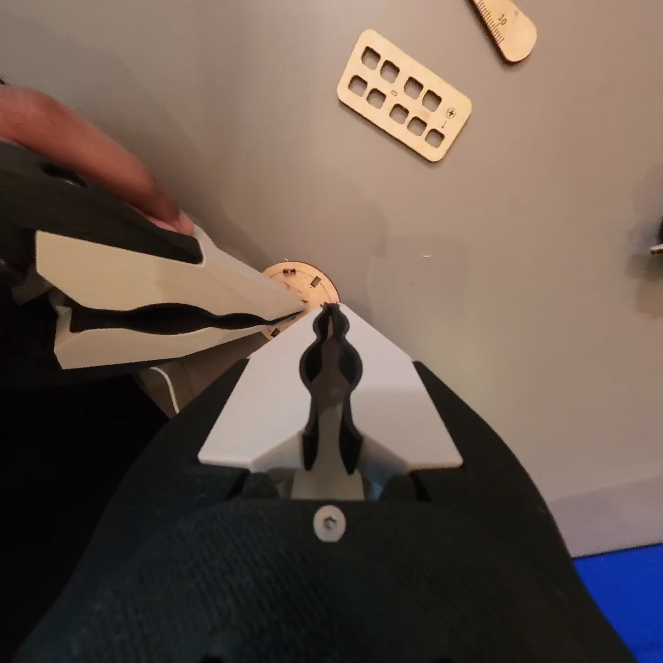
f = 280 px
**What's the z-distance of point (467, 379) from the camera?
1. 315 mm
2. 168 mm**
2

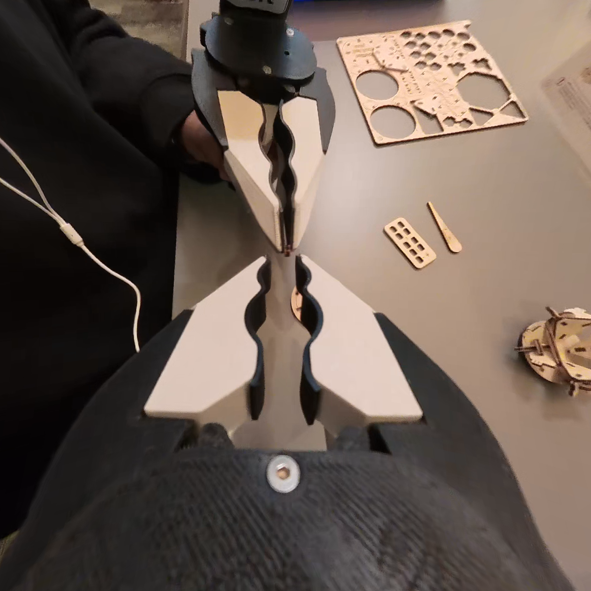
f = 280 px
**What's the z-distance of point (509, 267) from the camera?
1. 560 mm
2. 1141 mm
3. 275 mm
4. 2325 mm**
3

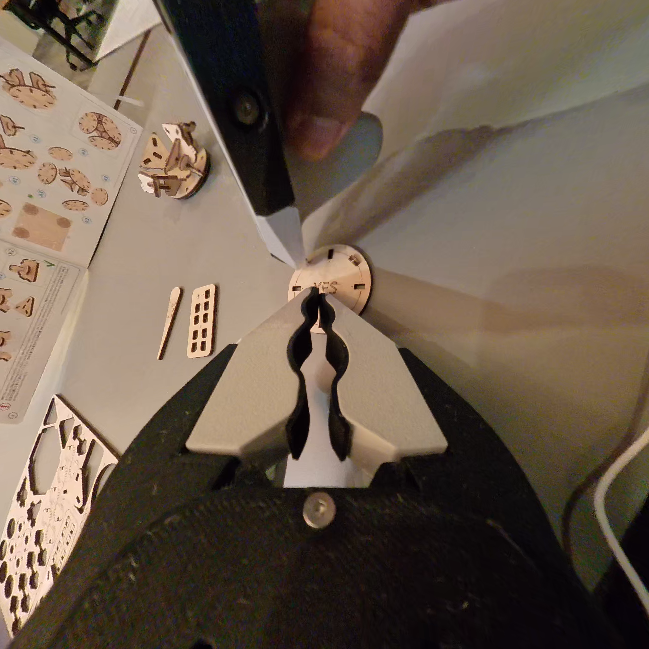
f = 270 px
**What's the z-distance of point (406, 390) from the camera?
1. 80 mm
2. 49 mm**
1

